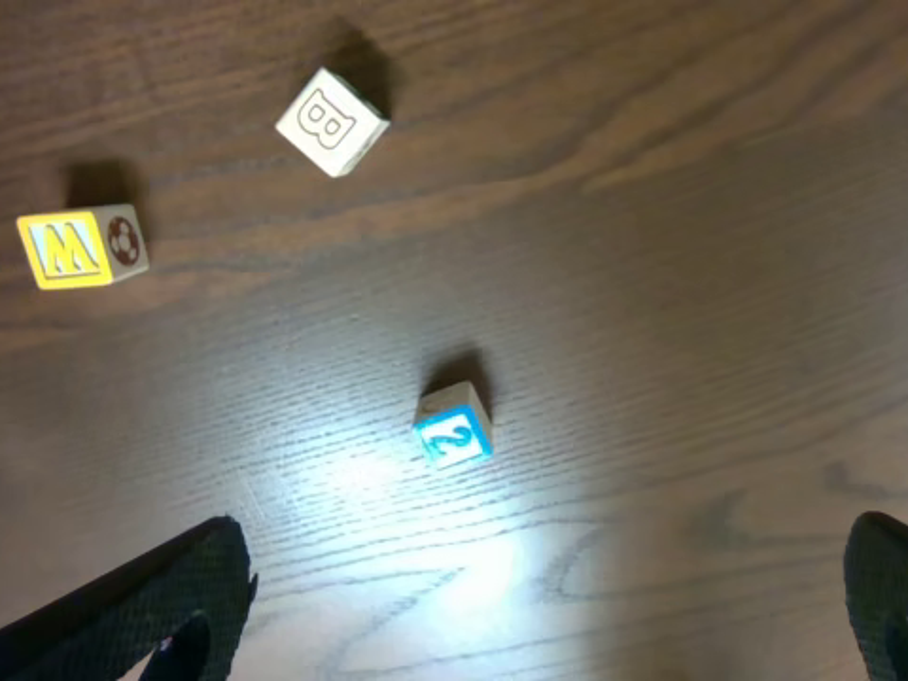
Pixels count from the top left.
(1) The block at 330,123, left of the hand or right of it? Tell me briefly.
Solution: Hmm, left.
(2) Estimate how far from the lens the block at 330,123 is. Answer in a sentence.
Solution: The depth is 24.0 cm.
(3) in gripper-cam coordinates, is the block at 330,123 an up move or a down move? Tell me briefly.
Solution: Needs to go up.
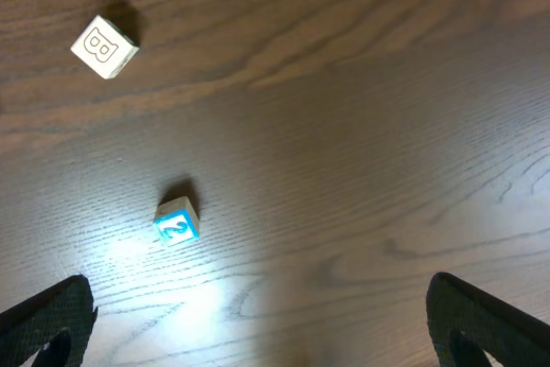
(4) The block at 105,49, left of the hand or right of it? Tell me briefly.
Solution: Hmm, left.
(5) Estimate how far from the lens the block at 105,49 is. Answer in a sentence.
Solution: The depth is 23.3 cm.
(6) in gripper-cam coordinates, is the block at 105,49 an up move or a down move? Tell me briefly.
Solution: Needs to go up.
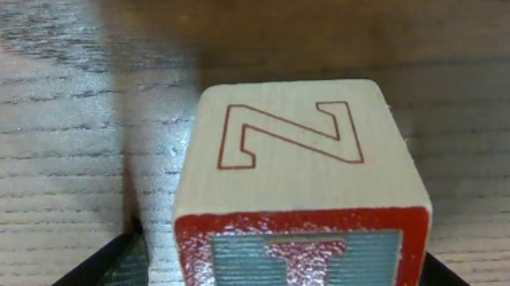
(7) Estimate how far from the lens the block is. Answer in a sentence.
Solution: The depth is 4.9 cm.
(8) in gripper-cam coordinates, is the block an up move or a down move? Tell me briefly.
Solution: Needs to go up.
